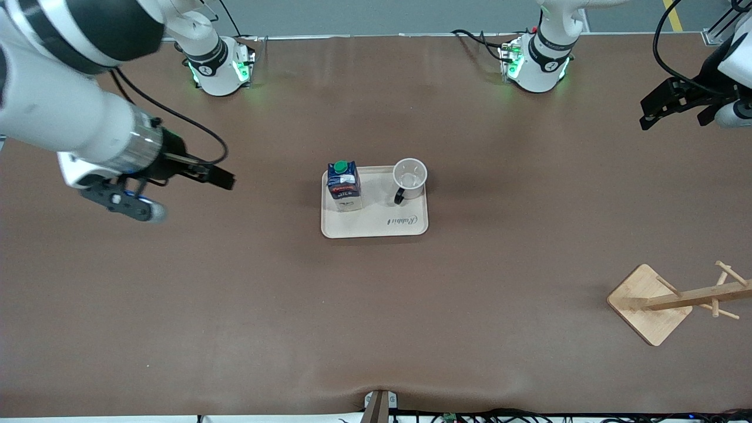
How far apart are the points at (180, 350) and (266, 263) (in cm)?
30.6
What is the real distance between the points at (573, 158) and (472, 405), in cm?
76.9
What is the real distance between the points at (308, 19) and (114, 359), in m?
2.167
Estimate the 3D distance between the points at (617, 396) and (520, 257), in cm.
39.7
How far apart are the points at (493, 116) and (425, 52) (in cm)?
32.7
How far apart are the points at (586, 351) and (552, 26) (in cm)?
86.0
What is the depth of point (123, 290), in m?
1.064
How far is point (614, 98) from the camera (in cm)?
125.9
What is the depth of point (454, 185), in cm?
115.6
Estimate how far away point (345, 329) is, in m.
1.018
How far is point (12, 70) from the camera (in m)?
0.323
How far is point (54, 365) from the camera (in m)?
0.997
